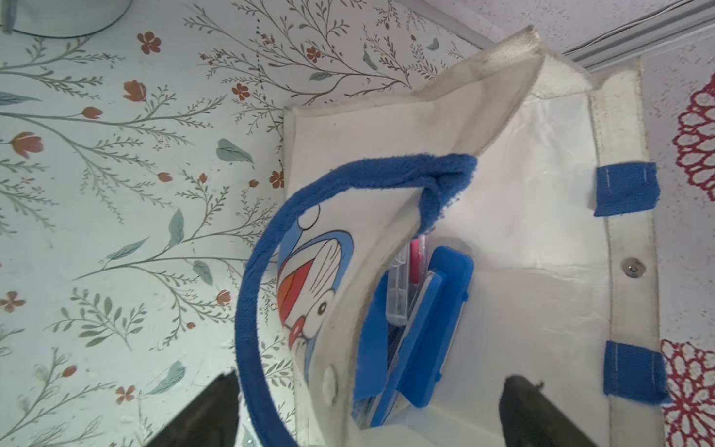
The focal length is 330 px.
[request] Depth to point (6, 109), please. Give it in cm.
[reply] 22.2 centimeters
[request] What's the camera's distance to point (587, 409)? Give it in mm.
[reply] 250 millimeters
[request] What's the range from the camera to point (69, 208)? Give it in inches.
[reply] 9.4 inches
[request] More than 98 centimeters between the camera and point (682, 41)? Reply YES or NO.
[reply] NO
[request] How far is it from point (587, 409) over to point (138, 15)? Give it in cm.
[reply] 45.6 centimeters
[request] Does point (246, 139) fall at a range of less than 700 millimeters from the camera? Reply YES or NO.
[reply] YES
